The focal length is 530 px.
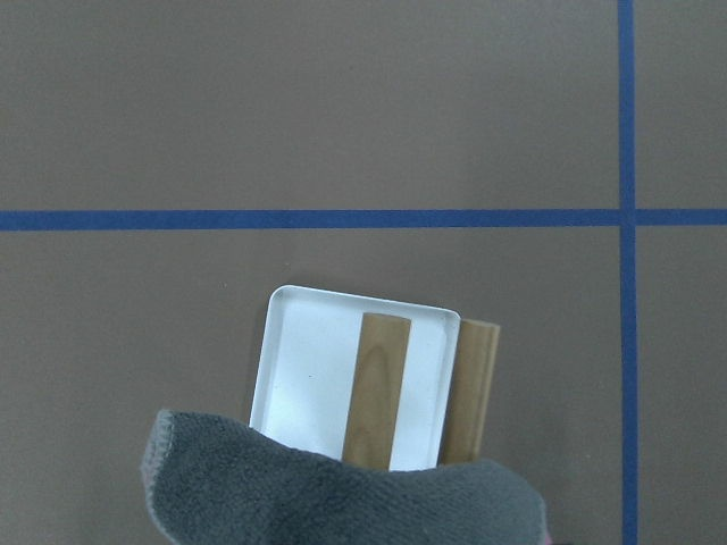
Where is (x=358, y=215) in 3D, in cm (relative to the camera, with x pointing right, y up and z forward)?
(-0.3, 3.3, 28.9)

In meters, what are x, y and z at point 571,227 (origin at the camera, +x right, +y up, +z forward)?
(0.121, 0.028, 0.309)

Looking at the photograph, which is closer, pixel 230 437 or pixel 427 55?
pixel 230 437

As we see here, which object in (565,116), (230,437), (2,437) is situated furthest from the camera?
(565,116)

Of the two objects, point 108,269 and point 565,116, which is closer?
point 108,269

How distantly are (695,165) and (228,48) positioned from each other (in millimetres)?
280

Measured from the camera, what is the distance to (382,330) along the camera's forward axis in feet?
0.523

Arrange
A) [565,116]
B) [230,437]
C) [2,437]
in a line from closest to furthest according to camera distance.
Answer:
[230,437]
[2,437]
[565,116]

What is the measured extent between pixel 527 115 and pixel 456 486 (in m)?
0.222

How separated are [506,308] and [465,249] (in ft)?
0.138

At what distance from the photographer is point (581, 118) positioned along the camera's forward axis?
0.307 meters

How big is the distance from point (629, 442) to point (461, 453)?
0.189 metres

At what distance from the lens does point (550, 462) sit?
0.311 m

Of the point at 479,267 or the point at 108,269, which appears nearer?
the point at 108,269

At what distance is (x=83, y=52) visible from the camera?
0.265 metres

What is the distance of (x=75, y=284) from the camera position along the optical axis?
0.268 meters

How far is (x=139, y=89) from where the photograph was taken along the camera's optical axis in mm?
269

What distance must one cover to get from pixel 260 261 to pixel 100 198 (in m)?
0.086

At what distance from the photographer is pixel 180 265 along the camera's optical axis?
0.275m

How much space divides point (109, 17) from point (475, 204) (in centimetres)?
21.5

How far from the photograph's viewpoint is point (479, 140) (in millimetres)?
298

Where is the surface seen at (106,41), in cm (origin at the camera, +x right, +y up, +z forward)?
(-13.0, 11.8, 26.6)

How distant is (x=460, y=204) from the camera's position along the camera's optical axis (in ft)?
0.977
